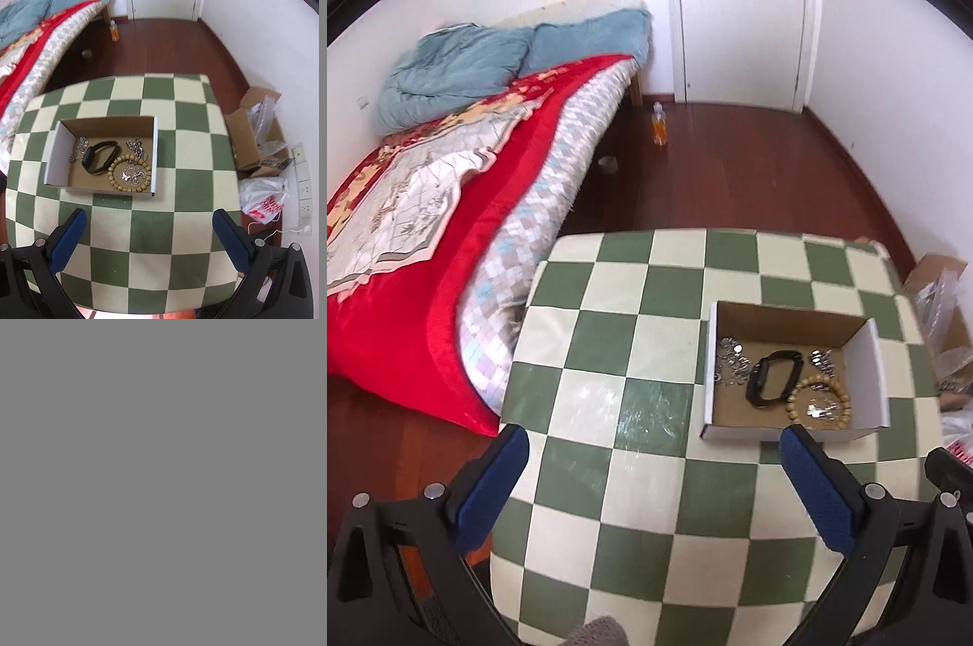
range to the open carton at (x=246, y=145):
60.9 centimetres.
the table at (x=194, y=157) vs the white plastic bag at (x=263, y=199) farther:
The white plastic bag.
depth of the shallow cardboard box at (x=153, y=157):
20.3 centimetres.
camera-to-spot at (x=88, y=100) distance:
31.3 centimetres.
